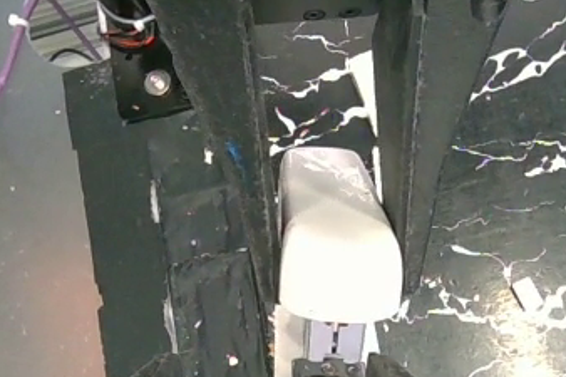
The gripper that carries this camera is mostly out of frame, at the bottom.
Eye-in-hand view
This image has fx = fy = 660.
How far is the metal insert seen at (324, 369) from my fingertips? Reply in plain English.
Approximately 2.0 cm.
